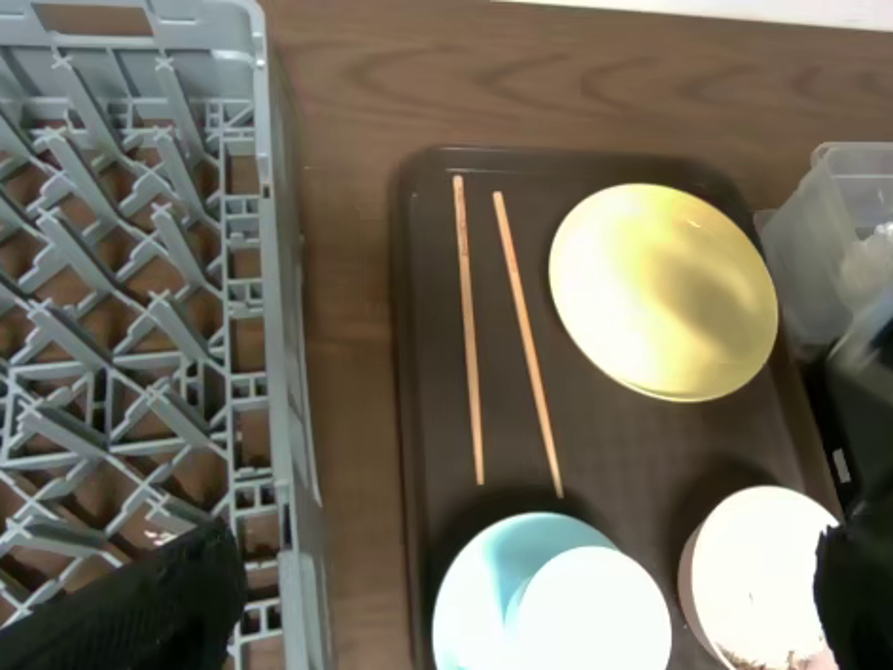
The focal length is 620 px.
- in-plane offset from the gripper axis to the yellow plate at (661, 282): 10.8 centimeters to the right; 10.1 centimeters down
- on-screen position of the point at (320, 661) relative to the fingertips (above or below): below
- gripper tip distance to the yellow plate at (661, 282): 41.4 centimeters
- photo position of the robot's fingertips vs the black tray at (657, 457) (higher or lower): lower
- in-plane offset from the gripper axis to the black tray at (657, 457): 9.3 centimeters to the right; 19.0 centimeters down
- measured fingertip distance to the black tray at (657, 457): 35.1 centimeters
